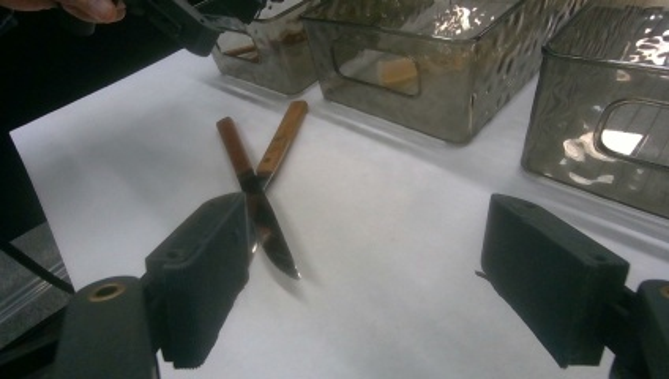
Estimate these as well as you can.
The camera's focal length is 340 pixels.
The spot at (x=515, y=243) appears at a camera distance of 8 centimetres.
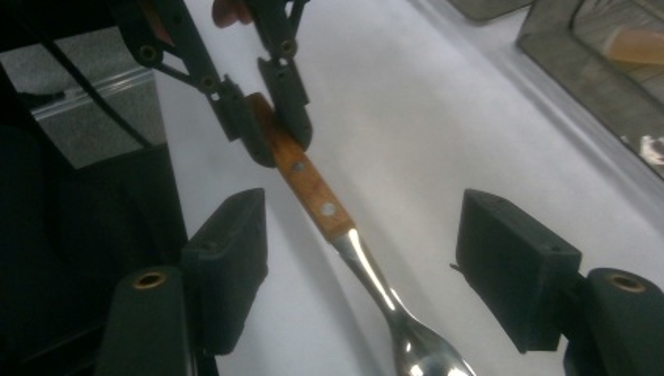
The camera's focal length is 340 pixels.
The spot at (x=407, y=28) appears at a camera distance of 26 centimetres.
